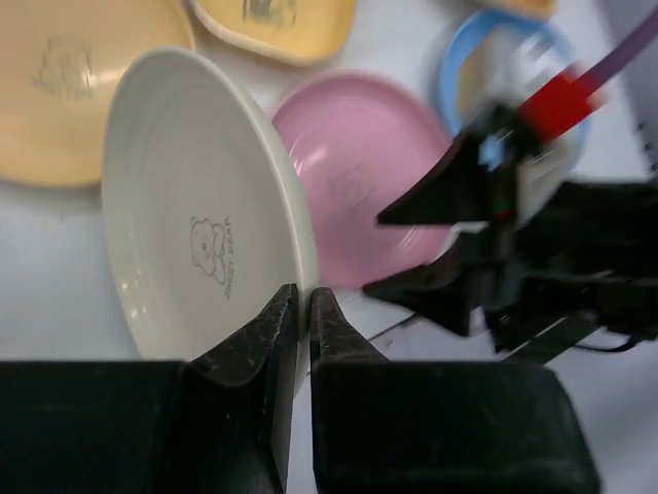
<question>is the plain cream plate seen at x=195, y=216 nearer to camera compared to the spot at x=226, y=363
(Y/N)</question>
<answer>N</answer>
<question>is the spot at x=261, y=139 nearer to camera compared to the spot at x=263, y=244
(Y/N)</question>
<answer>Y</answer>
<question>is the spot at x=258, y=15 nearer to camera compared to the spot at x=499, y=234
(Y/N)</question>
<answer>N</answer>
<question>is the spot at x=640, y=400 nearer to camera compared to the spot at x=93, y=262
(Y/N)</question>
<answer>N</answer>
